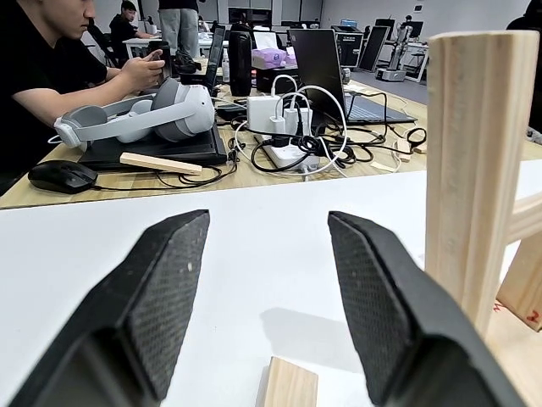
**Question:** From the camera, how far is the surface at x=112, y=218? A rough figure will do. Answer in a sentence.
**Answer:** Its depth is about 32 cm.

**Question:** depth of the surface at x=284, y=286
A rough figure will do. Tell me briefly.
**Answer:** Maybe 25 cm.

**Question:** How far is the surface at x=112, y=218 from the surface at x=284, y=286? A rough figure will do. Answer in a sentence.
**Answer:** That's roughly 23 cm.

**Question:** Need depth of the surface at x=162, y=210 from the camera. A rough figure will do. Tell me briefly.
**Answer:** Maybe 34 cm.

